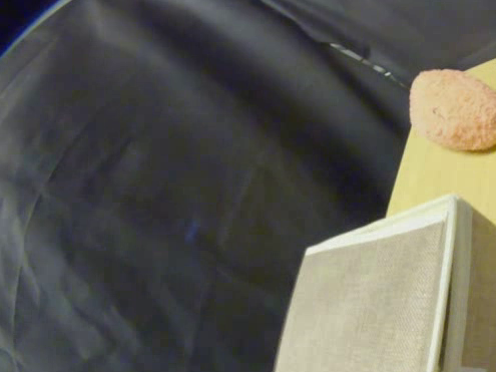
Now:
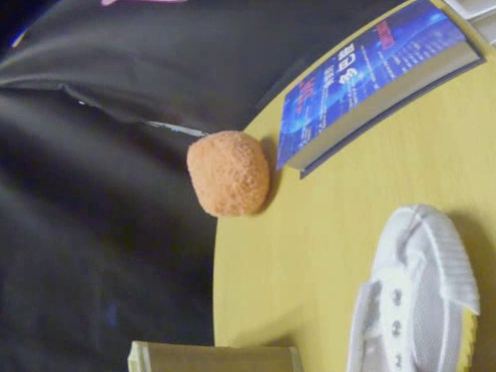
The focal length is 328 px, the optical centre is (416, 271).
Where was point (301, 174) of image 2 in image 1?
out of view
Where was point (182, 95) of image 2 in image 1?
[388, 28]
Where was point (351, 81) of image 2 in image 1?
out of view
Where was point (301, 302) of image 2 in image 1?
out of view
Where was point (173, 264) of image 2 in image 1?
[337, 182]
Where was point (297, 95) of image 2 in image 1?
out of view
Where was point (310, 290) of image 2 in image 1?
out of view
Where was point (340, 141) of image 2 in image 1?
out of view
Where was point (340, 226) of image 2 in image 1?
out of view
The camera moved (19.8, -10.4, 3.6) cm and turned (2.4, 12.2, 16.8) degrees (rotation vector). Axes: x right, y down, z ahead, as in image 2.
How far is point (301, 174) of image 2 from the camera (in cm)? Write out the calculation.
In image 1: out of view, so can't triangulate
Estimated depth: about 41.5 cm
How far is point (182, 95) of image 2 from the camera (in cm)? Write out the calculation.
In image 1: (388, 28)
Lens distortion: too large to triangulate
Estimated depth: about 55.8 cm
